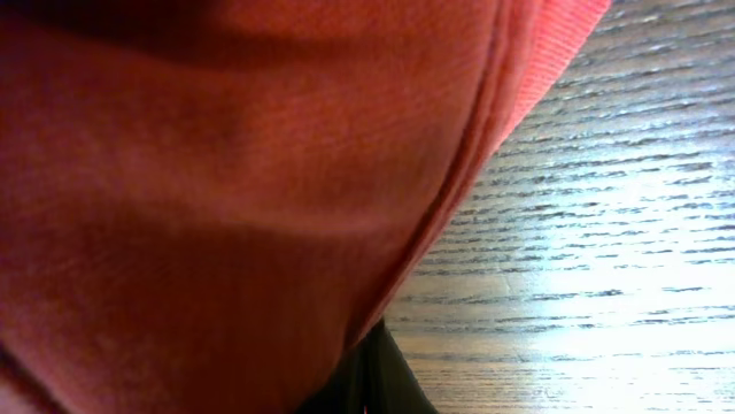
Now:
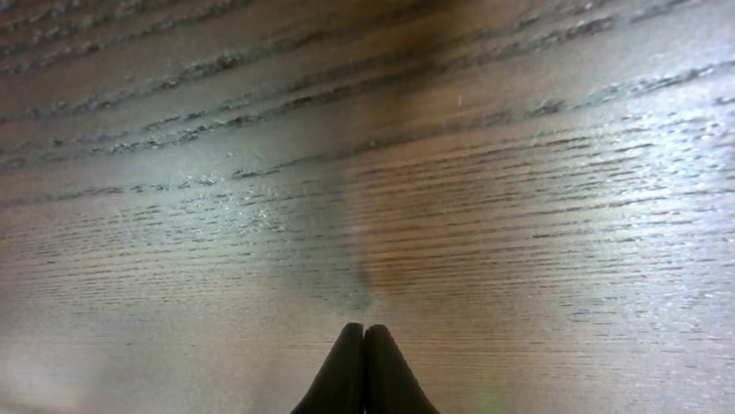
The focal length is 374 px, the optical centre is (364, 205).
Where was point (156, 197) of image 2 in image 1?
[461, 365]
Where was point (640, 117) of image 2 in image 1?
out of view
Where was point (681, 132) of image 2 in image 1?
out of view
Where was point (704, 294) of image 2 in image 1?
out of view
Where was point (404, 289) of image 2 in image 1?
out of view
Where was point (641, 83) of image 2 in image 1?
out of view
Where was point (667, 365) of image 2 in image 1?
out of view
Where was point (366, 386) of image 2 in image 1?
on the gripper
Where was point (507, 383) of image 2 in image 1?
out of view
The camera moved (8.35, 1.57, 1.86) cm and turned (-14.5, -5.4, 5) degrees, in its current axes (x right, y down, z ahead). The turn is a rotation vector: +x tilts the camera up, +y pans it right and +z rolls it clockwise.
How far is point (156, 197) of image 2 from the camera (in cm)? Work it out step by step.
In image 1: (461, 365)
Lens distortion: small
Without the rotation = (461, 365) rotated by (14.5, 5.4, -5) degrees = (501, 255)
Disparity in x = 501 - 156 = 345 px
Pixels from centre = 501 - 364 = 137 px
Depth = (focal length × move right - pixels from centre × move ahead) / disparity = (374 × 8.35 - 137 × 1.86) / 345 = (3122.9 - 254.82) / 345 = 2868.08 / 345 = 8.3 cm
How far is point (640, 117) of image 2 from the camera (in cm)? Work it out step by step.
In image 1: out of view, so can't triangulate
Depth by eye ≈ 5.2 cm
